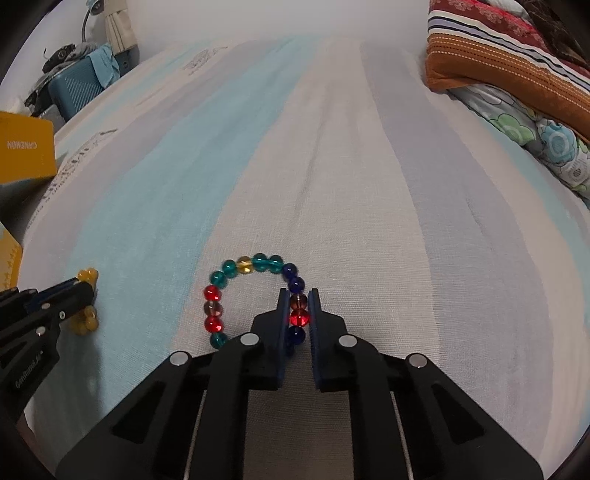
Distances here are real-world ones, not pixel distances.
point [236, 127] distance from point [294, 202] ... 0.151 m
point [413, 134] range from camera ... 0.259 m
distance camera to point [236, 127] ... 0.244 m
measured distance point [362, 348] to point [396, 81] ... 0.599 m
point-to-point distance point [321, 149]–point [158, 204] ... 0.163 m
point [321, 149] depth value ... 0.216 m
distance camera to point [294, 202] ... 0.168 m
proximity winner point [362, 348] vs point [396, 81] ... point [362, 348]
